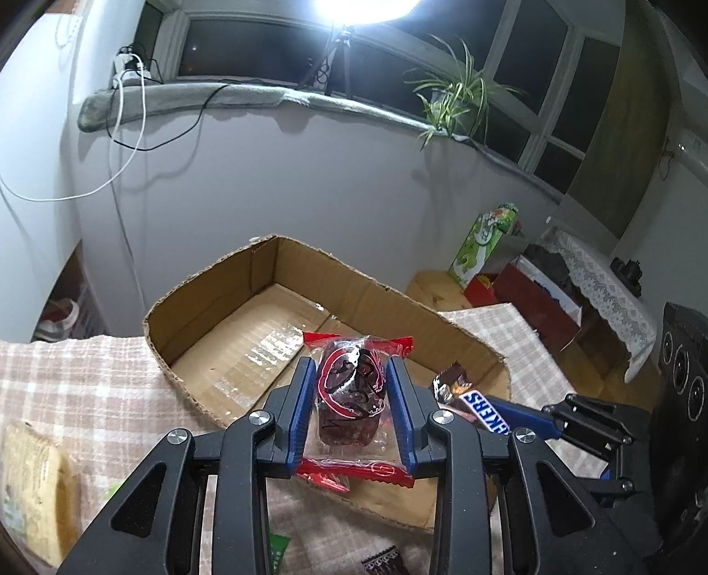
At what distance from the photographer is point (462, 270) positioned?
88.0 cm

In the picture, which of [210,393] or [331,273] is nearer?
[210,393]

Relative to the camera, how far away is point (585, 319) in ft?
3.408

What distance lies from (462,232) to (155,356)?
871 mm

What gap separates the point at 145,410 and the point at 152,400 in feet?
0.037

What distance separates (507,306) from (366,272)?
453 millimetres

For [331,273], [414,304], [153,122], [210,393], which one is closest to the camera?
[210,393]

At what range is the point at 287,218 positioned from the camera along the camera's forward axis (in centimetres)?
59.5

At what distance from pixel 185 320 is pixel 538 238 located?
1.286 meters

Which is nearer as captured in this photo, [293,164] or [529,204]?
[293,164]

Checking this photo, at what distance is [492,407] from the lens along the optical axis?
0.446 feet

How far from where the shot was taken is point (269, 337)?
0.238 m

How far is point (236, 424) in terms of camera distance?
7.1cm

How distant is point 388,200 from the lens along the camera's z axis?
65.9 cm

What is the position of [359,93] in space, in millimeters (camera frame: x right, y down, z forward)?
(14, -423, 497)

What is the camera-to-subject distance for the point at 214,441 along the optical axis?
0.217ft

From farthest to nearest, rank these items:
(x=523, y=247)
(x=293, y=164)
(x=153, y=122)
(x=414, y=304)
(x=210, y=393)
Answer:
(x=523, y=247) > (x=293, y=164) > (x=153, y=122) > (x=414, y=304) > (x=210, y=393)

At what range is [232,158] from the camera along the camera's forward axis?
1.512 feet

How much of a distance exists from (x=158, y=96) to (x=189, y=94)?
0.063 meters

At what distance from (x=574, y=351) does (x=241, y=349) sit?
1.212 m

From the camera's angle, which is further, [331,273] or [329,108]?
[329,108]

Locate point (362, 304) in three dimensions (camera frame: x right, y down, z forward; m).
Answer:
(0.008, 0.016, 0.263)

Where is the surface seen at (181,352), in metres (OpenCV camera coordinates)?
(-0.143, 0.053, 0.194)
